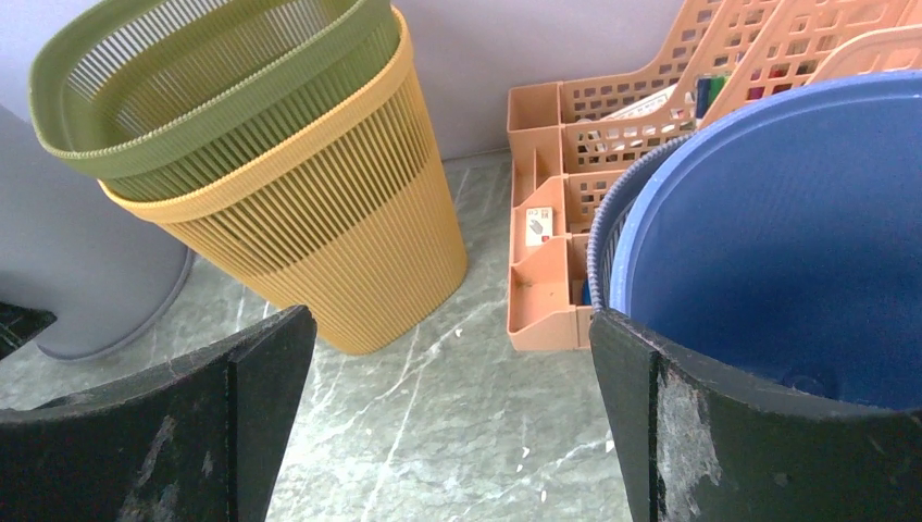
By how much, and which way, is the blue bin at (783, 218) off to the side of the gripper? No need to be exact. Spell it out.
Eighteen centimetres right

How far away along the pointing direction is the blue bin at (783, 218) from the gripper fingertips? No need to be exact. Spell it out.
Eleven centimetres

